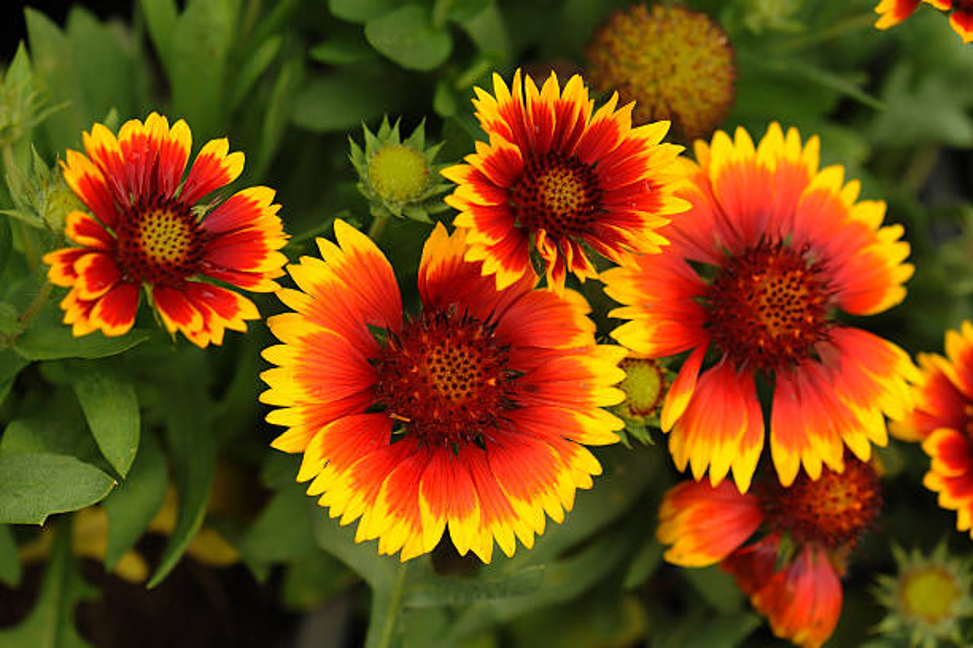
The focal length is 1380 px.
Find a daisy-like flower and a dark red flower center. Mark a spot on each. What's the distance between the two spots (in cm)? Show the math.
Daisy-like flower: at (768, 312), depth ~ 29.0 cm
Dark red flower center: at (445, 378), depth ~ 26.9 cm
Offset across the image ~ 6.8 cm
Depth offset = 29.0 - 26.9 = 2.1 cm
Straight-line distance = sqrt(offset across the image**2 + depth offset**2) = sqrt(6.8**2 + 2.1**2) = 7.1 cm
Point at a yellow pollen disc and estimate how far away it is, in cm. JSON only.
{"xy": [399, 173], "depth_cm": 25.4}
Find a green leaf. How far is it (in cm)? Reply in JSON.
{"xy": [188, 466], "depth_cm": 30.2}
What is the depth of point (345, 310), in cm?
26.3
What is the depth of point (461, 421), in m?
0.271
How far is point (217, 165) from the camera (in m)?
0.251
